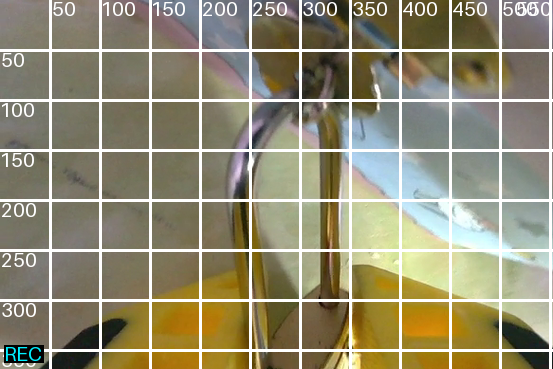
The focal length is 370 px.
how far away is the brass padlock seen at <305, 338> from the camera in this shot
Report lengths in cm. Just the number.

7.6

